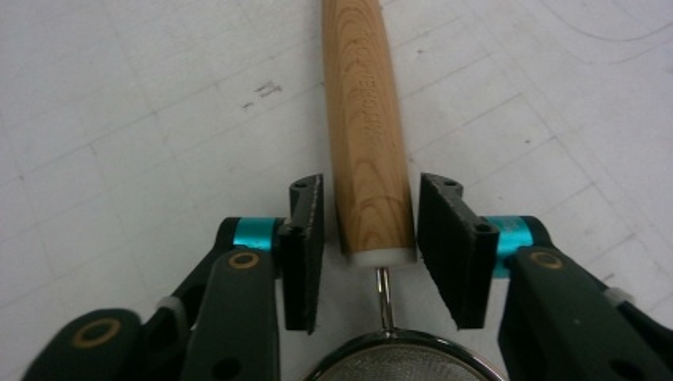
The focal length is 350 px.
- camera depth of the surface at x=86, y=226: 0.112 meters
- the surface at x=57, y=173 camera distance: 0.117 meters
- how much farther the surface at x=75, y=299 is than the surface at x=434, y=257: 0.022 meters
